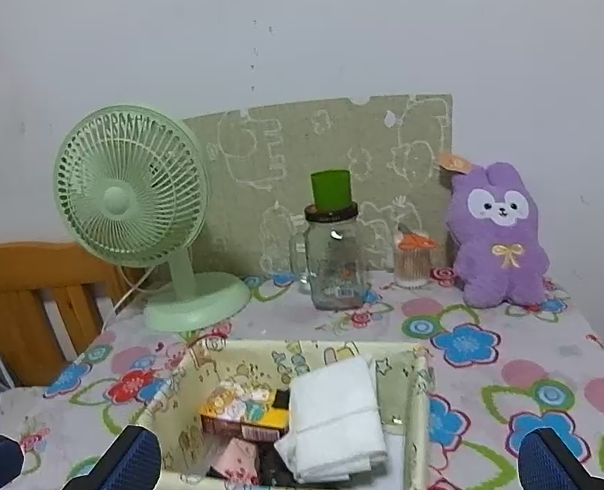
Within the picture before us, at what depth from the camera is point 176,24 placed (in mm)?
627

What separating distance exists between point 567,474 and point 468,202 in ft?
1.796

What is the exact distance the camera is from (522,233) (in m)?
0.538

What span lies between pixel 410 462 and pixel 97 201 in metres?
0.453

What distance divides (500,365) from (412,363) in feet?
0.547

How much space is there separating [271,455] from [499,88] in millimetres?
594

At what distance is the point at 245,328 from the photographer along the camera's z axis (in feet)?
1.903

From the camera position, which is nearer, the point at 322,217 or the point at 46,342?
the point at 322,217

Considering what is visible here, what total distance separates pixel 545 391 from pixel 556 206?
0.379 metres

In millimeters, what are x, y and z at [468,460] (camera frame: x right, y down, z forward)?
(137, 177, 307)

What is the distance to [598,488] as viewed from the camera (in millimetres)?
64

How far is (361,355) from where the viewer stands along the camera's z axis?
1.052 feet

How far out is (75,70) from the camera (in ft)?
2.203

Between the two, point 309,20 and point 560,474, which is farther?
point 309,20

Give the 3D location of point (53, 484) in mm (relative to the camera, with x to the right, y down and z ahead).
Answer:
(-253, 223, 327)

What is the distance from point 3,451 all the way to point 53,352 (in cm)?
90.0

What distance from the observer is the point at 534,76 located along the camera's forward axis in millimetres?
568

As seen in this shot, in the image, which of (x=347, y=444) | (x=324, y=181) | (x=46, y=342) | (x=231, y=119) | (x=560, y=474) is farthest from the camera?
(x=46, y=342)

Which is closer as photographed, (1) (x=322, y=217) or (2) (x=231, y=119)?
(1) (x=322, y=217)

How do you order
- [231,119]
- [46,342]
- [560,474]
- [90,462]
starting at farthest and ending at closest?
[46,342] → [231,119] → [90,462] → [560,474]

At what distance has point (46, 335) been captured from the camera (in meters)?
0.864

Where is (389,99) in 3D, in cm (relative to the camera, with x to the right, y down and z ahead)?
(12.9, -22.5, 62.5)

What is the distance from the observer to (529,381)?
388 millimetres
